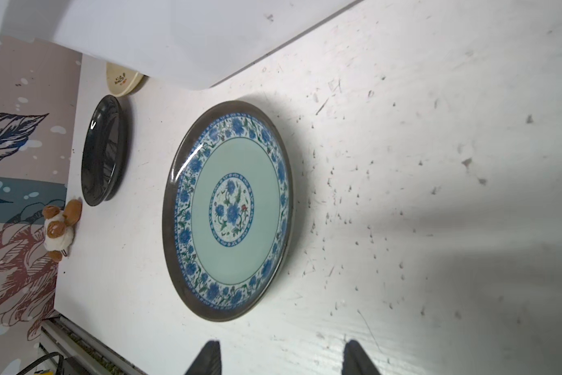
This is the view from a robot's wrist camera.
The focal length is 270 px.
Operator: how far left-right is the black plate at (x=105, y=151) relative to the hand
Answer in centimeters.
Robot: 24.9 cm left
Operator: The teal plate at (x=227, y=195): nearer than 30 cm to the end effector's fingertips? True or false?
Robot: true
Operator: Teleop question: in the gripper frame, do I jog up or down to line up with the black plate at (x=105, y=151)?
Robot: down
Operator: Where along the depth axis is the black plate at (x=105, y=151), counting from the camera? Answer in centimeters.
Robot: approximately 39.3 cm
